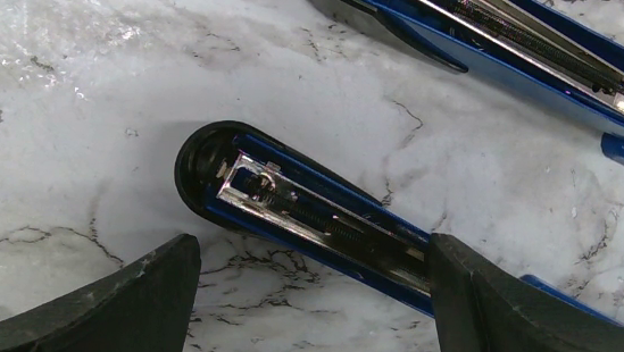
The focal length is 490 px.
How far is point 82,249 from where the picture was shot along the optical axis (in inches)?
5.88

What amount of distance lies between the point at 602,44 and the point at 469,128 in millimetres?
49

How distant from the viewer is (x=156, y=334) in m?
0.112

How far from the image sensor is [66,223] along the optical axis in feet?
0.483

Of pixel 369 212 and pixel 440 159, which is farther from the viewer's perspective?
pixel 440 159

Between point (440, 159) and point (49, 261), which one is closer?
point (49, 261)

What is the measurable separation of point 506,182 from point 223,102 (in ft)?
0.354

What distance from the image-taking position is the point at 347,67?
0.523 feet

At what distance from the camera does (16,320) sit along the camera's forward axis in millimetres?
86

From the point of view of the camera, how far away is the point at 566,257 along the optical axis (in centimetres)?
19.6

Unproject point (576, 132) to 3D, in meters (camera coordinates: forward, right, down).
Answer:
(0.187, 0.104, -0.017)

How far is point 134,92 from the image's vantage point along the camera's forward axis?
0.145m

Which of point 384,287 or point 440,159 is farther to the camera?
point 440,159

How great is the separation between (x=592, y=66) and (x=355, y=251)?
99 millimetres

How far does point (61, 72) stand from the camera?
0.140 metres

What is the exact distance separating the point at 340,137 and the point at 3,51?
98mm

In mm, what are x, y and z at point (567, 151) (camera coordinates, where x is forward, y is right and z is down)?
(187, 100, -10)

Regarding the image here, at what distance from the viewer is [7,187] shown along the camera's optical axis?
0.464 ft

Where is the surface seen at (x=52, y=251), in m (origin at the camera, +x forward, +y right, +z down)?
(0.148, -0.076, 0.022)

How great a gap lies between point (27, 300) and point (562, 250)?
0.630 ft

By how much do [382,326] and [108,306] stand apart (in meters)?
0.114
